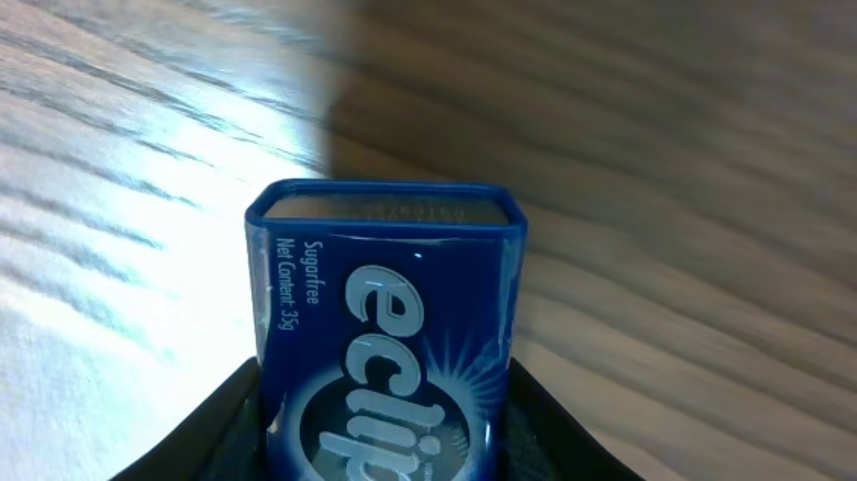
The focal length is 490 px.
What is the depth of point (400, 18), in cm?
9.0
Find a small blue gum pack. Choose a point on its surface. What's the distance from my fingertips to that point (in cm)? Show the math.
Where the fingertips would meet: at (372, 383), depth ≈ 9.5 cm
Small blue gum pack: at (388, 259), depth ≈ 6.7 cm
Forward = object depth - fingertip depth = 6.7 - 9.5 = -2.8 cm
Right of the fingertips ≈ 0.2 cm
Down from the fingertips ≈ -2.7 cm
Straight-line distance = √(forward² + right² + down²) = √((-2.8)² + 0.2² + (-2.7)²) = 3.9 cm
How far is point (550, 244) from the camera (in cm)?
10.9
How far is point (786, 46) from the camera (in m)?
0.091
